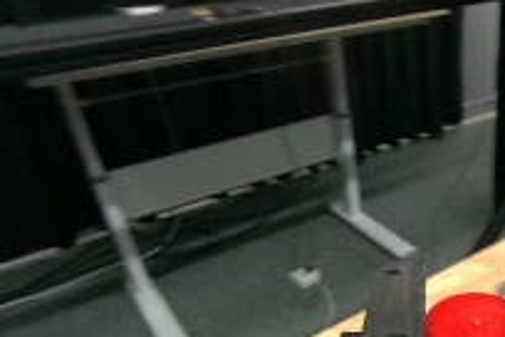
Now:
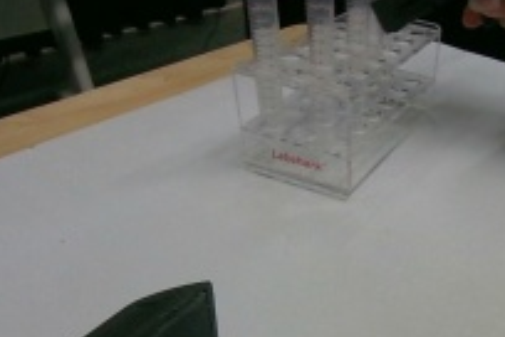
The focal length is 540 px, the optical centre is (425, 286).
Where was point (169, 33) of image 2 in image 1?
[415, 148]
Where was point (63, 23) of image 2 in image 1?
[347, 154]
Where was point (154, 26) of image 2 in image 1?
[403, 142]
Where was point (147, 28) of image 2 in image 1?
[397, 144]
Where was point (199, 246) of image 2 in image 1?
out of view
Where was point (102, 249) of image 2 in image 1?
out of view
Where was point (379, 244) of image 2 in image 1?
out of view
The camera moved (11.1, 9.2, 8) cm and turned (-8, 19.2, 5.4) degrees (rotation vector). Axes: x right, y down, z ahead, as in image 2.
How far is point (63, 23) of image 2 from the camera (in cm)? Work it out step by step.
In image 1: (347, 154)
Lens distortion: too large to triangulate
Estimated depth ~ 146.4 cm
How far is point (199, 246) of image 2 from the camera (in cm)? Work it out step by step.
In image 1: out of view, so can't triangulate
Estimated depth ~ 31.0 cm
